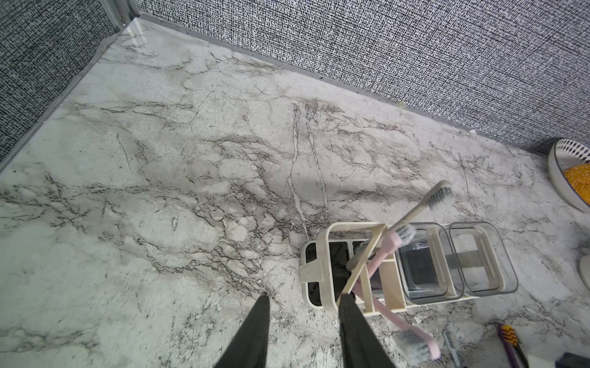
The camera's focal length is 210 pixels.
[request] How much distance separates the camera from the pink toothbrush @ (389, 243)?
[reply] Around 130 mm.
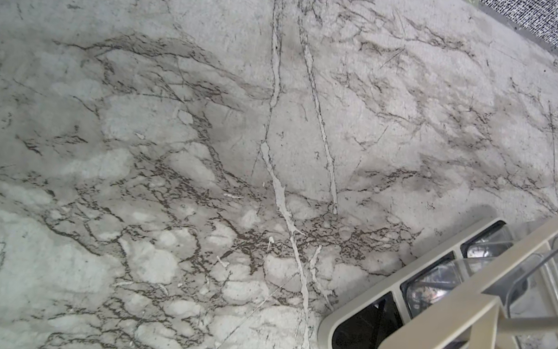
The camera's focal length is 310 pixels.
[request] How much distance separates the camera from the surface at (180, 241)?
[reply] Around 219 mm.
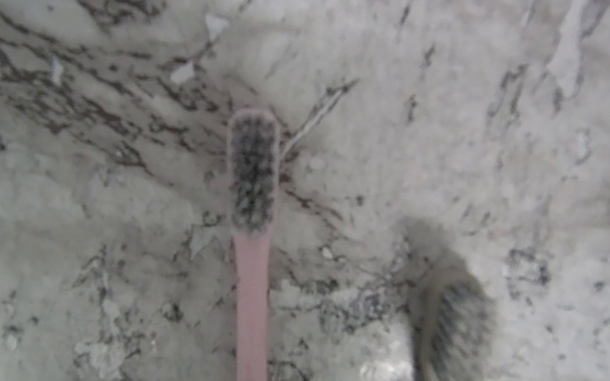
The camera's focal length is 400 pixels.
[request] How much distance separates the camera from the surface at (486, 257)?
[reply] Around 75 mm.
